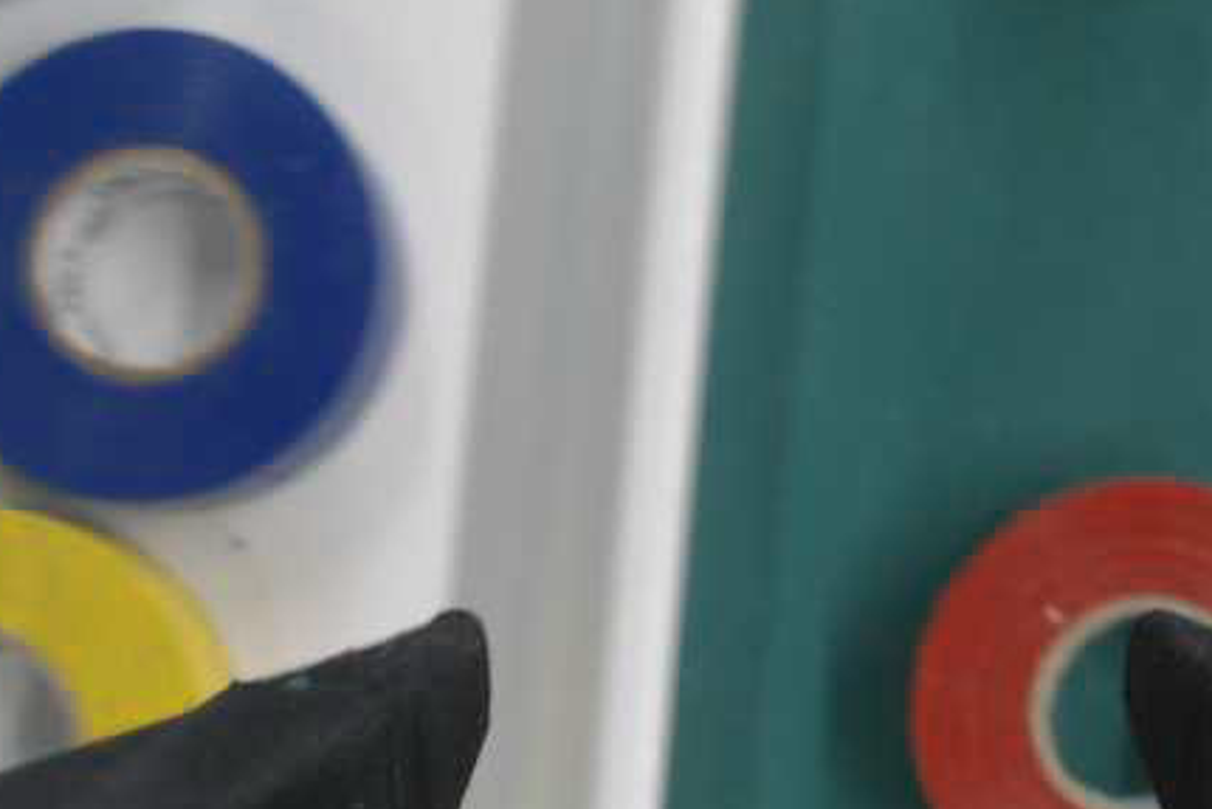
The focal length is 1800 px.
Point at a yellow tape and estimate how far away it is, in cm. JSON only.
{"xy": [122, 641], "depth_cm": 28.1}
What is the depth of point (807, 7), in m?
0.308
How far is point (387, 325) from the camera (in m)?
0.294
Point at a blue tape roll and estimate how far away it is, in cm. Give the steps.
Position in the image: (91, 432)
Opposite edges: (93, 37), (198, 490)
Apparent span = √((198 - 93)² + (490 - 37)²) = 465 px
True span ≈ 7.5 cm
Distance from the camera = focal length · true span / apparent span = 1800 · 7.5 / 465 = 29.0 cm
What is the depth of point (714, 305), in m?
0.306
